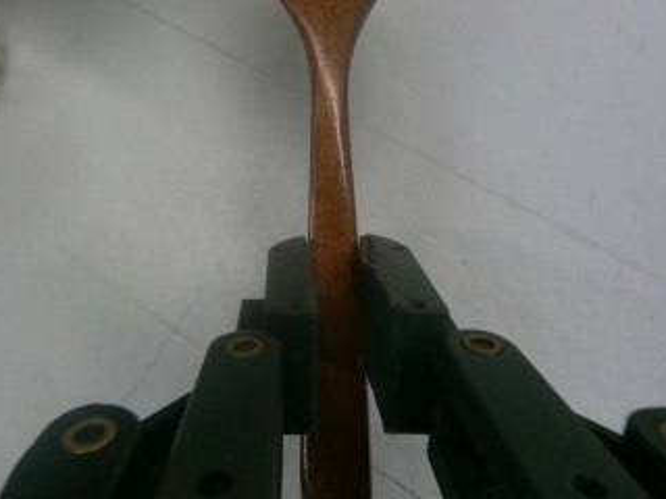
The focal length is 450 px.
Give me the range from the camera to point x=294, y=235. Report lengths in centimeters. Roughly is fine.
15
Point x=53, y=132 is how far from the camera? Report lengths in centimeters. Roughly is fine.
16
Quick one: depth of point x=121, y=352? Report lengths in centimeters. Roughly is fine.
14
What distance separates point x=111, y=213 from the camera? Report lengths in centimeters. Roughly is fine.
15
